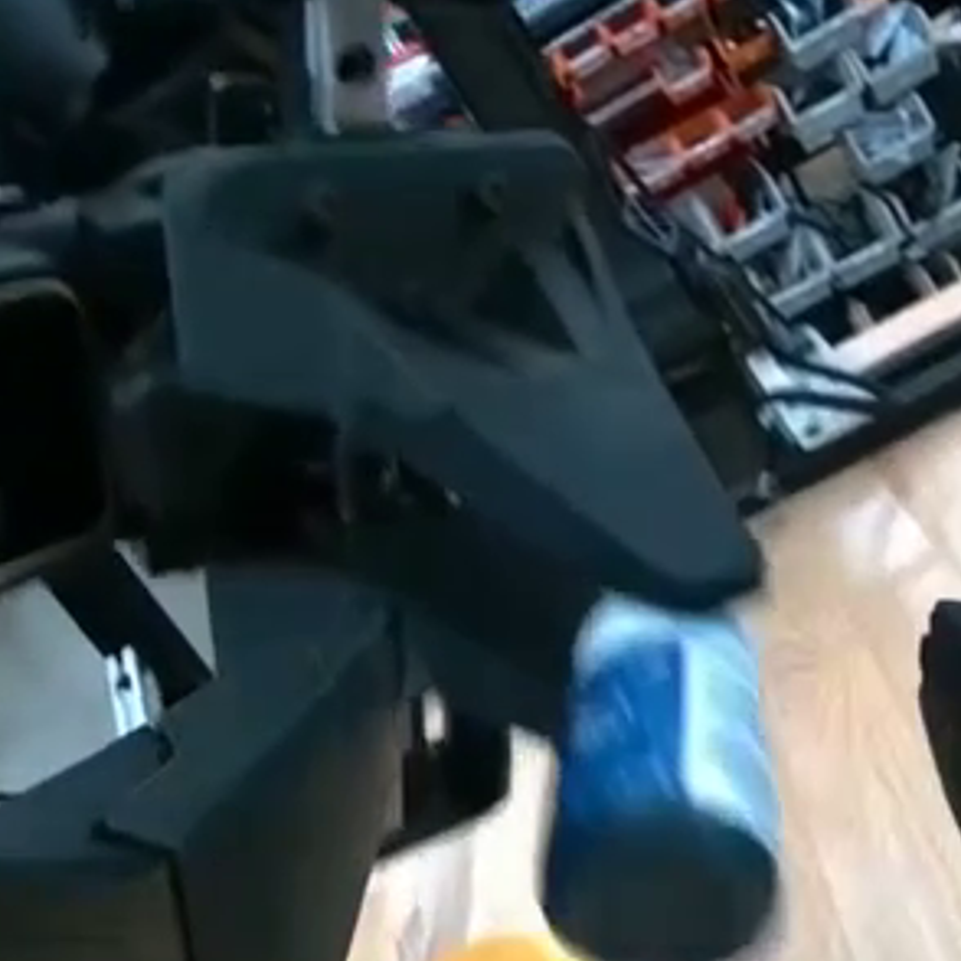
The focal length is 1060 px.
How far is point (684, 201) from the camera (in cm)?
215.8
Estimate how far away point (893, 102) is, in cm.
196.4
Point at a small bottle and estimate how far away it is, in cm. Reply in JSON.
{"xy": [661, 867], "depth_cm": 9.7}
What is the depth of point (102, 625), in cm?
60.8
